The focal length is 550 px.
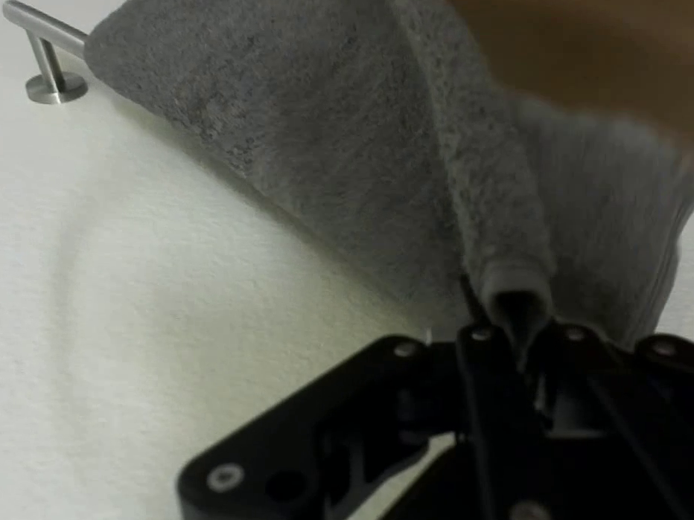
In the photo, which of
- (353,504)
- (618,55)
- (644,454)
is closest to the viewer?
(644,454)

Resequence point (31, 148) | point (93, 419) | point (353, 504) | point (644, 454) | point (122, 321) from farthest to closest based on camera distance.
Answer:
point (31, 148), point (122, 321), point (93, 419), point (353, 504), point (644, 454)

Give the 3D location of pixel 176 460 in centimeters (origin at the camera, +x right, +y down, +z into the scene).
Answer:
(-8.0, 9.6, 26.9)

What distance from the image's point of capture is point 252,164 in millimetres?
319

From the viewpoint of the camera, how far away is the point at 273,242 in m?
0.38

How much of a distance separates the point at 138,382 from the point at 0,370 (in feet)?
0.24

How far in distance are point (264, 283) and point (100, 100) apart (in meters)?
0.28

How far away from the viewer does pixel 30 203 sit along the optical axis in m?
0.41

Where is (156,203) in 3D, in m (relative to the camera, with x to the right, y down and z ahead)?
(-0.136, -0.041, 0.411)

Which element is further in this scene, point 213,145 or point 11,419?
point 213,145

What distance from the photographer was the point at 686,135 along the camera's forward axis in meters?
0.39

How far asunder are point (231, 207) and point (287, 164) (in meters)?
0.12

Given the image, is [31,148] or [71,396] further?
[31,148]

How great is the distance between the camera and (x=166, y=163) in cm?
44.6

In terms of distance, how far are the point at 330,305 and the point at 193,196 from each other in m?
0.15

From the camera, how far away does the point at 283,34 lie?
1.043 feet

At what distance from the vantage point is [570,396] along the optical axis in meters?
0.11

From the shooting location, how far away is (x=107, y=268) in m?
0.36

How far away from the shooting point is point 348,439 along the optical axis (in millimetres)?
104

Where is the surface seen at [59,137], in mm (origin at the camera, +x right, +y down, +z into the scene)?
(-232, -100, 471)

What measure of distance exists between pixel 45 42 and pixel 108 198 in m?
0.18

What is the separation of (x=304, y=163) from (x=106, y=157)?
230mm
